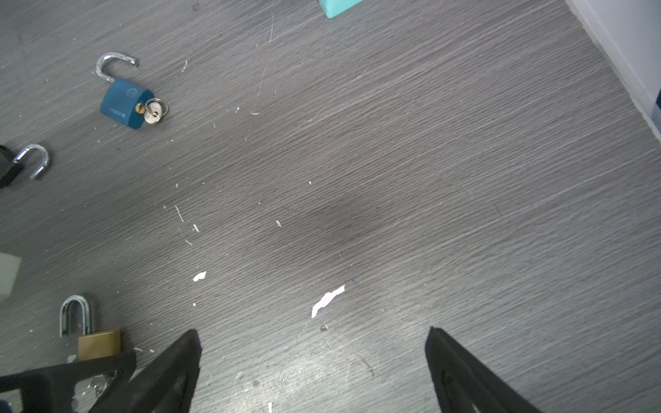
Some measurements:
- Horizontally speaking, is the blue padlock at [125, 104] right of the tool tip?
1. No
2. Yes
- 1. No
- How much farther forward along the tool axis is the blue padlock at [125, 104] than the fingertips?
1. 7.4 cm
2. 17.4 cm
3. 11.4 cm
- 2. 17.4 cm
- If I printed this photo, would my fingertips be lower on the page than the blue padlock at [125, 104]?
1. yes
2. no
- 1. yes
